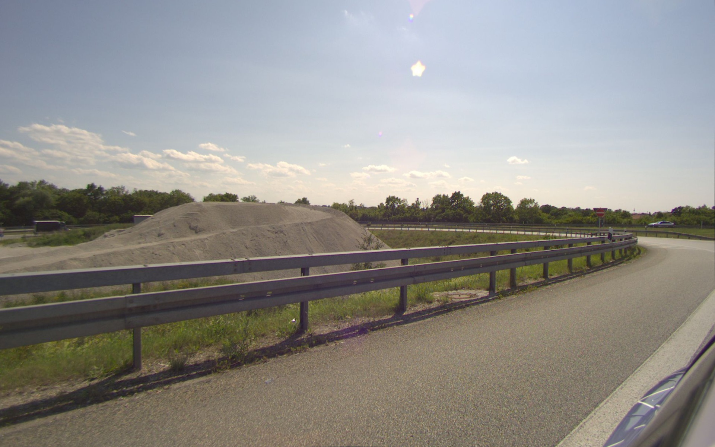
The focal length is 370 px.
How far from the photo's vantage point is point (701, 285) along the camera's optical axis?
859cm

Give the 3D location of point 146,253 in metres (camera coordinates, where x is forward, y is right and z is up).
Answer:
(33.19, -18.49, -2.92)

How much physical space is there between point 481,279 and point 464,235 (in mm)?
64920

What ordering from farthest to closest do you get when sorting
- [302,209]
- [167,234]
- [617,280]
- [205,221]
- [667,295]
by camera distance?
[302,209] > [205,221] > [167,234] > [617,280] > [667,295]

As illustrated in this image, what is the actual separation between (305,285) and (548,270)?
28.5 m

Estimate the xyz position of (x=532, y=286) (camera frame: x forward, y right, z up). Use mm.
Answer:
(8230, 4007, -1432)

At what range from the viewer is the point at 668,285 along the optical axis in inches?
334

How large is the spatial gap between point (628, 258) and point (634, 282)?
8.18 meters

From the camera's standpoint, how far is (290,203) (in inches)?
2724

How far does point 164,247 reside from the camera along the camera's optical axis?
34552 millimetres

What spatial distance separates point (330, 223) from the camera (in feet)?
160

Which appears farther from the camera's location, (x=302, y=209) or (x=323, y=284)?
(x=302, y=209)

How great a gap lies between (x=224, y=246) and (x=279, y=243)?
6157mm

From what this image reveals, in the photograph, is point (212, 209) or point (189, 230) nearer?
point (189, 230)

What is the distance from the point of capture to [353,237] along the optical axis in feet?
159

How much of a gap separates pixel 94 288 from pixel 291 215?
3062 cm

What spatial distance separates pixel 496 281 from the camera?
8.22 metres

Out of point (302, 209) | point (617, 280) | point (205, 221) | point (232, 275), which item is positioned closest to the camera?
point (617, 280)

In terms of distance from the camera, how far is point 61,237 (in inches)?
3135

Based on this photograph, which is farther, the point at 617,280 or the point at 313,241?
the point at 313,241

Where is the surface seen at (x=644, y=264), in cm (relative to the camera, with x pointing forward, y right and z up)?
(1283, 1014, -151)

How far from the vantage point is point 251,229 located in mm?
42079

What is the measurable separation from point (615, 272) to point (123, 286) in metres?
32.1
